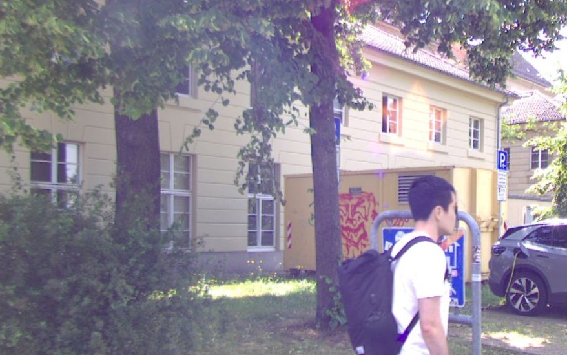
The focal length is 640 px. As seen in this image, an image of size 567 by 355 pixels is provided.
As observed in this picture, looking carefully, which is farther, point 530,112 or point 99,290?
point 530,112

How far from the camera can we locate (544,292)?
9975mm

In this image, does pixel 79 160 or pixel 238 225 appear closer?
pixel 79 160

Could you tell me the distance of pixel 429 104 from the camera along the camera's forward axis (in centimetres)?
2727

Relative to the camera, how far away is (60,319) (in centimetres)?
549

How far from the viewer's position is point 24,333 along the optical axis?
16.4 feet

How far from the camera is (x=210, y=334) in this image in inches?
235

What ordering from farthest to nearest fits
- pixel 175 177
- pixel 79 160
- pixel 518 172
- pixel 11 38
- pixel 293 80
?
1. pixel 518 172
2. pixel 175 177
3. pixel 79 160
4. pixel 293 80
5. pixel 11 38

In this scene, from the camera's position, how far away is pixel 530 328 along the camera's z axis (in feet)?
28.8

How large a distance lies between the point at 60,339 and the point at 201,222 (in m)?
14.4

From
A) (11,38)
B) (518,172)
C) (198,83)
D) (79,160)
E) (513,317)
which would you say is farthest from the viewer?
(518,172)

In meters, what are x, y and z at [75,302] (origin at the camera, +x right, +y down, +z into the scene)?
(-1.56, 0.93, 5.15)

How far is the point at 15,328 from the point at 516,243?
813cm

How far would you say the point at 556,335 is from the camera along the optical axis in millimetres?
8173

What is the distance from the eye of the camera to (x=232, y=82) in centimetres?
672

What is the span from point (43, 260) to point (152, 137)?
1306 cm

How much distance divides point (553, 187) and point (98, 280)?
13.7 metres

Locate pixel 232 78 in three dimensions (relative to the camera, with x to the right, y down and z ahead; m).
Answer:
(-0.49, -0.95, 6.77)

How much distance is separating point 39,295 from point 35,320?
0.24 meters

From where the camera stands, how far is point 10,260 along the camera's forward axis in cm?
535

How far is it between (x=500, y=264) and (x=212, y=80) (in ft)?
20.9

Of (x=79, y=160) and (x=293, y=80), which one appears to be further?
(x=79, y=160)

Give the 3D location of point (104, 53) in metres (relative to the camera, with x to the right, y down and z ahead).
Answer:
(-1.20, -0.80, 4.75)
